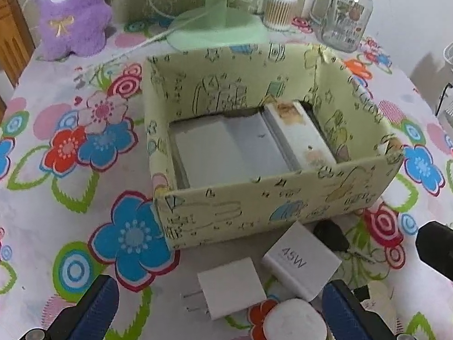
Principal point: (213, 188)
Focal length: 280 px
Relative to the camera, what is the 3D location of the white plug adapter? Give three values in centimeters along the axes x right, y down, z forward. [1.0, 6.6, 21.2]
